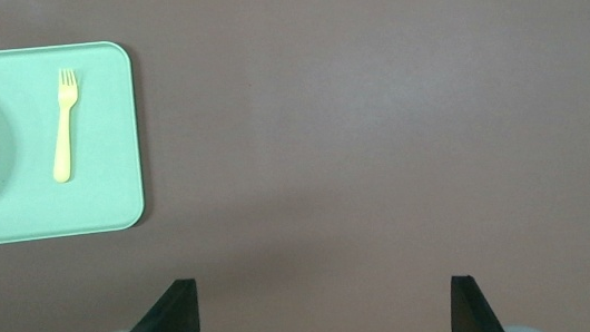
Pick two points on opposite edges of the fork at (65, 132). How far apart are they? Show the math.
Physical span ≈ 15.8 cm
Opposite edges: (62, 182), (69, 70)
Span in pixels = √((69 − 62)² + (182 − 70)²) = 112 px
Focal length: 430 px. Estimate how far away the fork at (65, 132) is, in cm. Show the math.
Depth = focal length × physical span / span in pixels = 430 × 15.8 / 112 = 60.7 cm
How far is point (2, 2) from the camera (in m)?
0.60
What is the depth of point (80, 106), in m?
0.60
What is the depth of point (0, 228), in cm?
59.2
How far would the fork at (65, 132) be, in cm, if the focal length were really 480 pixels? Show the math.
Depth = focal length × physical span / span in pixels = 480 × 15.8 / 112 = 67.7 cm
